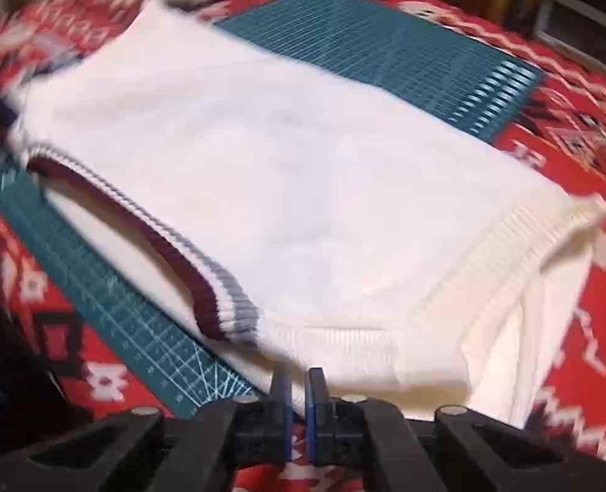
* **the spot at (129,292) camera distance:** 9 inches.
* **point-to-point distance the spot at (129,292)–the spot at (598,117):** 17 inches.
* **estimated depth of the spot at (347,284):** 9 inches.
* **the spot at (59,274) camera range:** 9 inches.
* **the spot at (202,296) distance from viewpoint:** 8 inches.
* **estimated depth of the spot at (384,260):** 9 inches.
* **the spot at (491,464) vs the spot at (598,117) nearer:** The spot at (491,464).
